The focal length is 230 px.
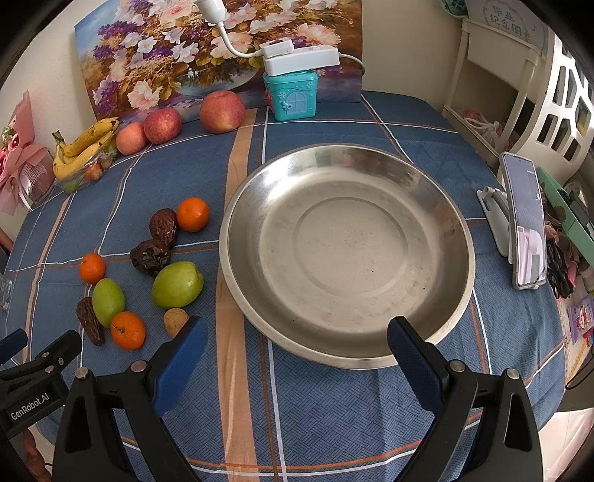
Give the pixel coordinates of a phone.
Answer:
[525,225]

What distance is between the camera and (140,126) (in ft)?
1.014

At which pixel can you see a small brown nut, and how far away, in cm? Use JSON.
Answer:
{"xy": [175, 321], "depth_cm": 15.9}

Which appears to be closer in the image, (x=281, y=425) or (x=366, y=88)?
(x=281, y=425)

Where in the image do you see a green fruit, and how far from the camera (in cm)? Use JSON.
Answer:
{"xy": [178, 283], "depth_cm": 16.5}

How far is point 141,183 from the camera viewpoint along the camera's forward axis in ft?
0.899

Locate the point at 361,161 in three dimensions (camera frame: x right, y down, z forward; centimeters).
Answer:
(7.5, -10.8, 24.0)

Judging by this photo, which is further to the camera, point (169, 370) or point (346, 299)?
point (346, 299)

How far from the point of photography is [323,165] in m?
0.244

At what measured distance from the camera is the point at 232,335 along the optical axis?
17.2 cm

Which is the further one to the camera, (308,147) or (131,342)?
(308,147)

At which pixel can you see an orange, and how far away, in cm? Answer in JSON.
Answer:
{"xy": [192, 213], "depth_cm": 20.7}

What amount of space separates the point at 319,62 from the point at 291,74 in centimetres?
4.7

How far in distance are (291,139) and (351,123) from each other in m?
0.115

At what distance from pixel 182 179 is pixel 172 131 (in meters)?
0.151

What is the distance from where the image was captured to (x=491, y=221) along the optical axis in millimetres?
213

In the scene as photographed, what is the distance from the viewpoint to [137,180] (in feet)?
0.918

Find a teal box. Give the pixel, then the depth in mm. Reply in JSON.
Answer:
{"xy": [291, 96], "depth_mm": 290}

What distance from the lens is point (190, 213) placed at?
20.7 cm

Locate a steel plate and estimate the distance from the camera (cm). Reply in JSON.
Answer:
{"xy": [345, 178], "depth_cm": 24.8}

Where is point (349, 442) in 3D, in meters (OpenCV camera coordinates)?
(0.039, 0.140, 0.124)

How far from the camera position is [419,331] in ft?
0.493

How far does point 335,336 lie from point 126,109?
21.80 inches
